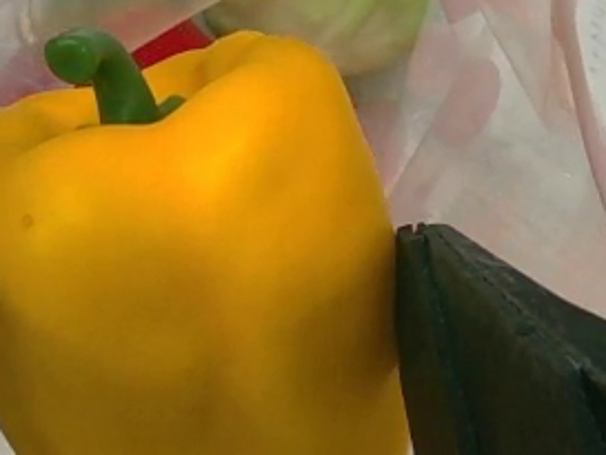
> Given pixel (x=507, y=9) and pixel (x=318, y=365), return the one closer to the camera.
Pixel (x=318, y=365)
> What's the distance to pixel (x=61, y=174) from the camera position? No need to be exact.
12 cm
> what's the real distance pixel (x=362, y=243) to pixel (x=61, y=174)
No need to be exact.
4 cm
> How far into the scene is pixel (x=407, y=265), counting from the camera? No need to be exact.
14 cm
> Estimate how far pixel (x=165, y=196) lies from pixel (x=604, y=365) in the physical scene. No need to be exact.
5 cm
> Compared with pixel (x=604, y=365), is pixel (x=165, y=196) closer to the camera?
No
